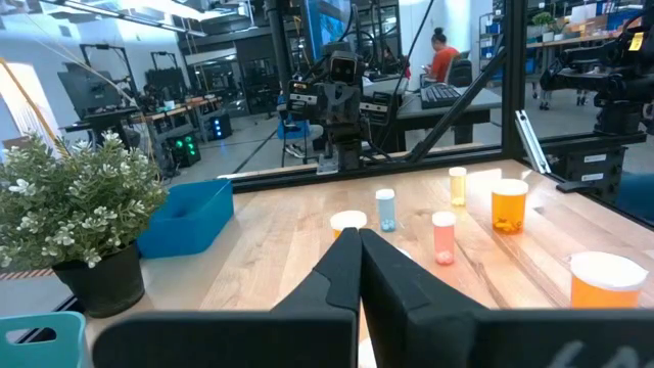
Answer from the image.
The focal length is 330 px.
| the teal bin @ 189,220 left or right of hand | left |
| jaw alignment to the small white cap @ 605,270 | right by 20 centimetres, down by 9 centimetres |
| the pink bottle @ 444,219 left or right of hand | right |
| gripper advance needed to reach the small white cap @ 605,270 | 12 centimetres |
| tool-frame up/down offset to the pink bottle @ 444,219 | down by 11 centimetres |
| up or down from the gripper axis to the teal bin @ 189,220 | down |
